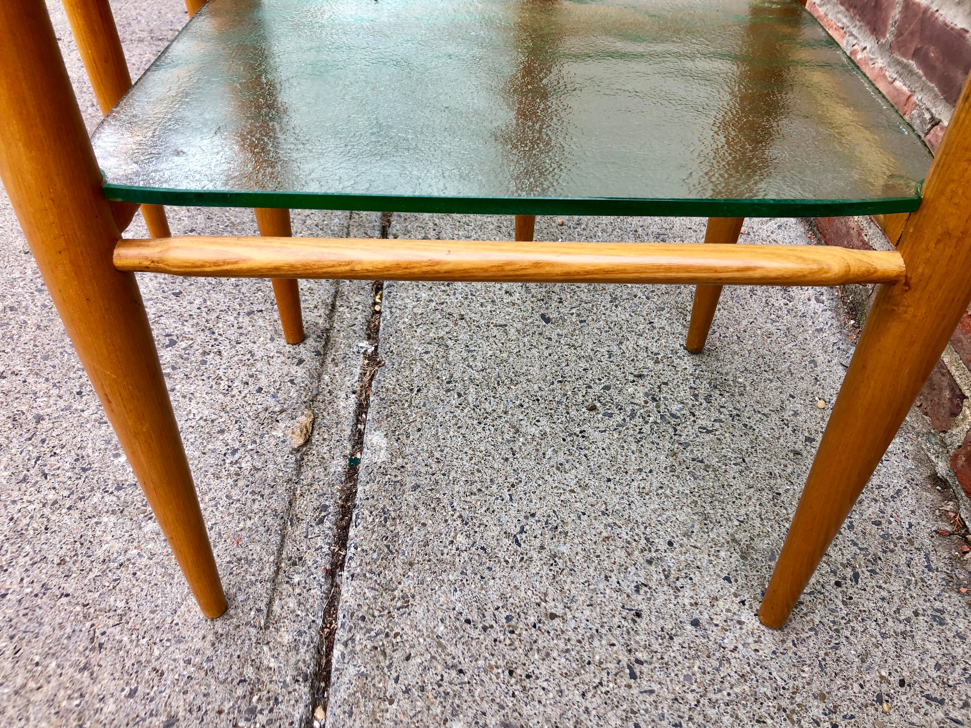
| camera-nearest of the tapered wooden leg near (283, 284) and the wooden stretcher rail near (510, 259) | wooden stretcher rail |
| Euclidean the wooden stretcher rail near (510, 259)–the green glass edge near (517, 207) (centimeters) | 3 |
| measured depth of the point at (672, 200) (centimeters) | 48 |
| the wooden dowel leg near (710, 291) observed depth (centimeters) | 75 |
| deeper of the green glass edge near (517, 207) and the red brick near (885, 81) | red brick |
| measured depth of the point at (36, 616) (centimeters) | 60 |
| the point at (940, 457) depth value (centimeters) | 70 |
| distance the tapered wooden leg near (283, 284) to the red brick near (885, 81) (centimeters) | 55 |
